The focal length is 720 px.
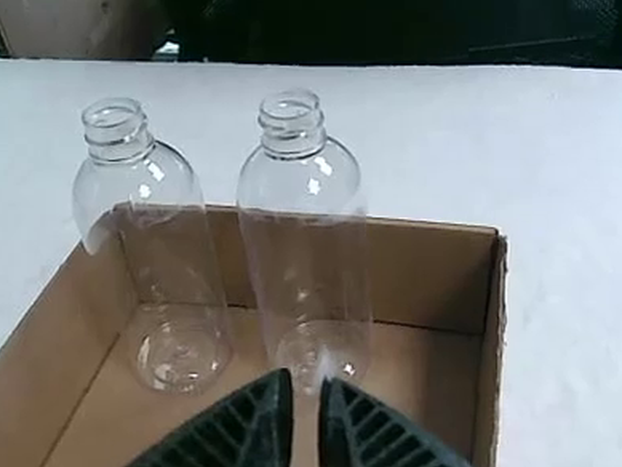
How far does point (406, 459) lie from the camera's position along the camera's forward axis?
0.104 metres

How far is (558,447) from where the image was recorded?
0.867ft

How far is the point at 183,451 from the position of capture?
0.110 metres

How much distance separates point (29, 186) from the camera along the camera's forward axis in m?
0.446

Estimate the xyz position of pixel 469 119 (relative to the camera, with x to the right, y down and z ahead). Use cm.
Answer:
(10.2, -7.3, 46.9)

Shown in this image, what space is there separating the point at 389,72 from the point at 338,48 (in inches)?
7.64

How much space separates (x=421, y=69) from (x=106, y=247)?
0.335 meters

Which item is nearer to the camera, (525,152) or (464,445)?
(464,445)

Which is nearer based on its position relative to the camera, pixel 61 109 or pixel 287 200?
pixel 287 200

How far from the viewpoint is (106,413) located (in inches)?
11.27

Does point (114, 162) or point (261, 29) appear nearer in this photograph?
point (114, 162)

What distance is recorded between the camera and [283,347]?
0.883 ft

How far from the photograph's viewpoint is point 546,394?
28.5 centimetres

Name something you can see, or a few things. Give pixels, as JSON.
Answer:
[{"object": "cardboard box", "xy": [488, 339]}]

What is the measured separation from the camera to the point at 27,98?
0.542 metres

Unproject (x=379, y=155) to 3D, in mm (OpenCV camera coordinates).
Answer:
(42, -47, 443)

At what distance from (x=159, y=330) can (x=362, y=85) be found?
28.8cm

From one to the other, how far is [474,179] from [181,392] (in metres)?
0.214
